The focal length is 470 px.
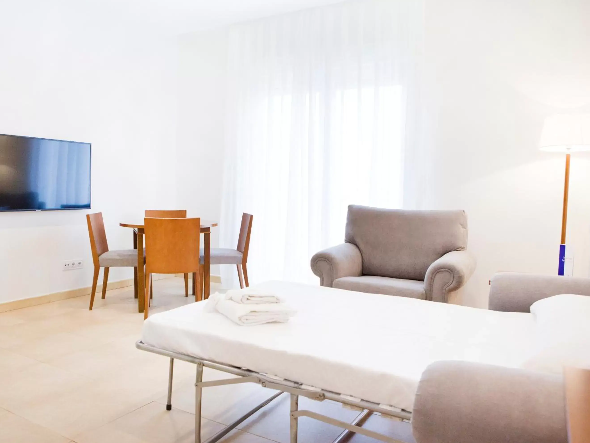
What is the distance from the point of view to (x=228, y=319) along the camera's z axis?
1959mm

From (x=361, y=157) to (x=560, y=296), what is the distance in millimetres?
2750

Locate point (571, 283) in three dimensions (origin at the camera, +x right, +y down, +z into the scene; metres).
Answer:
(1.31, 0.29, 2.22)

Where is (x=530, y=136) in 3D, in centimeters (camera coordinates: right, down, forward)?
(191, -69, 383)

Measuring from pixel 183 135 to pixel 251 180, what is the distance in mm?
1183

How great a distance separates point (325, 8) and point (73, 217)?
3.21 m

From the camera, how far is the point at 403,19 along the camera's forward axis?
13.9 ft

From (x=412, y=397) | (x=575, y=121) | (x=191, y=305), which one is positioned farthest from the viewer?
(x=575, y=121)

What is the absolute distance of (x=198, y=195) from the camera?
5559 mm

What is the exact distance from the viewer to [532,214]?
3835 mm

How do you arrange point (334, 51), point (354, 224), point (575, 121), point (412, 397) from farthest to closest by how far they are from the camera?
point (334, 51) → point (354, 224) → point (575, 121) → point (412, 397)

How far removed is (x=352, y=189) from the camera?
4.56 metres

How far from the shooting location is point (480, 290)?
4066 millimetres

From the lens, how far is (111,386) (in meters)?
2.55

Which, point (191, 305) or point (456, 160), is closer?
point (191, 305)

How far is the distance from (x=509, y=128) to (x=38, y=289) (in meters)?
4.37

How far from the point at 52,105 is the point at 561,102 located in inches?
172

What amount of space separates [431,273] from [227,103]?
10.4 ft

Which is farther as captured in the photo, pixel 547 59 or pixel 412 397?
pixel 547 59

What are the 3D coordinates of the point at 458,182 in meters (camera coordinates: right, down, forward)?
(1.44, -0.35, 4.12)

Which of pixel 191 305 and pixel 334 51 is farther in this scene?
pixel 334 51

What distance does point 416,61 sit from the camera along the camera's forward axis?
13.7ft

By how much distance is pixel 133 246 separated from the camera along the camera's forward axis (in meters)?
4.96
